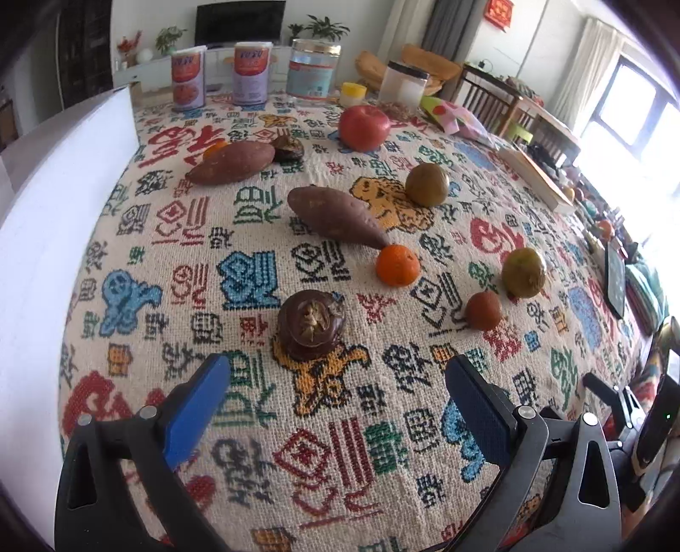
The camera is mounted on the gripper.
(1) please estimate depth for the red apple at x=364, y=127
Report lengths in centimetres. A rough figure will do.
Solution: 28 centimetres.
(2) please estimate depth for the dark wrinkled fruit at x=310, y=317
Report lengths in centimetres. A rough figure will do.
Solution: 14 centimetres.
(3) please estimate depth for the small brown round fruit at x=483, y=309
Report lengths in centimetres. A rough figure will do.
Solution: 18 centimetres.
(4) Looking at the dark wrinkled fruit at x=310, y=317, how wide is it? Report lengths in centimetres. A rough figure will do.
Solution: 4 centimetres.
